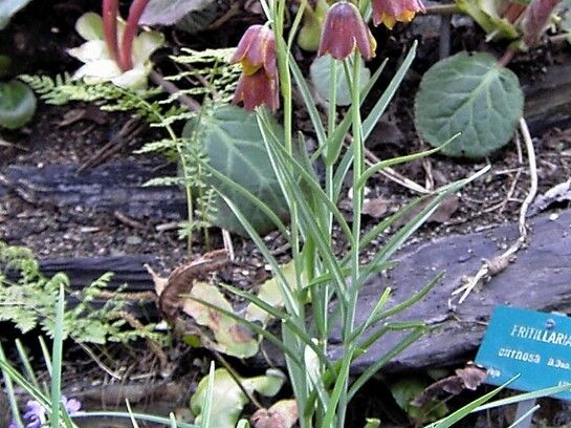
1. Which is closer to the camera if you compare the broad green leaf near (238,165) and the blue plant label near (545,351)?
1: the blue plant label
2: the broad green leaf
1
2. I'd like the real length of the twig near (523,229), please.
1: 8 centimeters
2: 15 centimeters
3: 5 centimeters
2
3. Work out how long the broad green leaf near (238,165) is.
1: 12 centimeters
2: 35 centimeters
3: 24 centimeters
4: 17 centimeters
1
